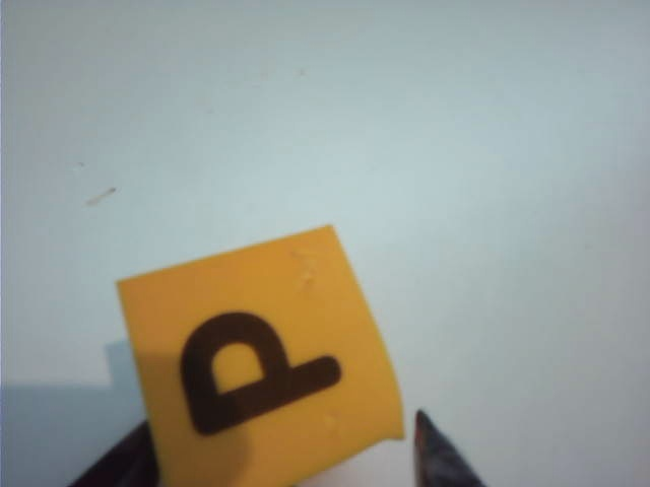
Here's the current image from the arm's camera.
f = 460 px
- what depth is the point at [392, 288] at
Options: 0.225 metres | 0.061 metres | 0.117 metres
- 0.225 metres
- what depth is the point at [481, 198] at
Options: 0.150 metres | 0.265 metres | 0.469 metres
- 0.265 metres
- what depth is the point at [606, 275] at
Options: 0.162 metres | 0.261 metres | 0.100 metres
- 0.261 metres
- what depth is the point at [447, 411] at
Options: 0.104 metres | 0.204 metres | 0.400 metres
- 0.204 metres
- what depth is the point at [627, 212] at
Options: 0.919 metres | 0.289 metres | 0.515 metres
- 0.289 metres
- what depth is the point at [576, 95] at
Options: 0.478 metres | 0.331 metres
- 0.331 metres
